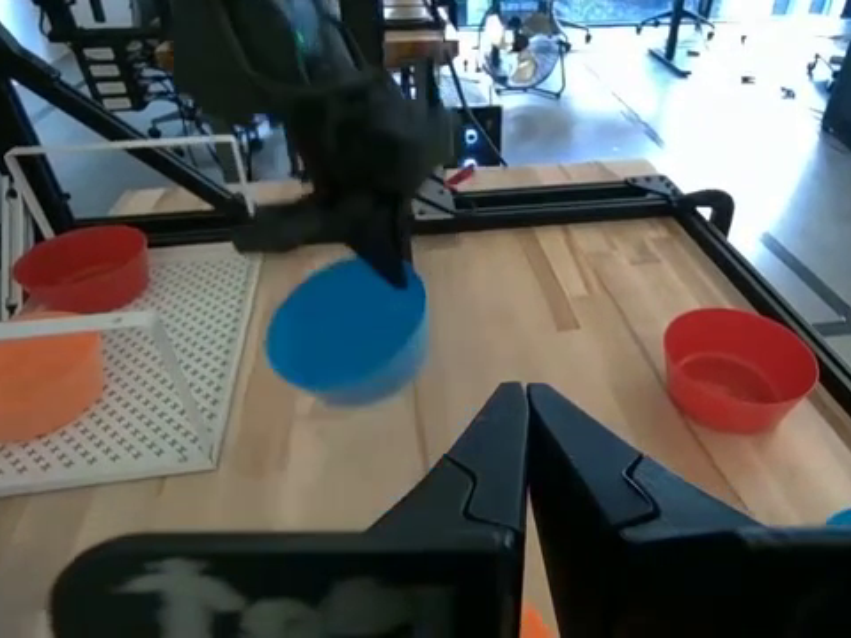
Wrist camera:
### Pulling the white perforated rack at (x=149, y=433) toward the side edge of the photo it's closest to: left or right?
Left

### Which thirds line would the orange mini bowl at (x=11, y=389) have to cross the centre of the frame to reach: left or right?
Right

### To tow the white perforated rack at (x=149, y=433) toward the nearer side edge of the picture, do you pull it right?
No

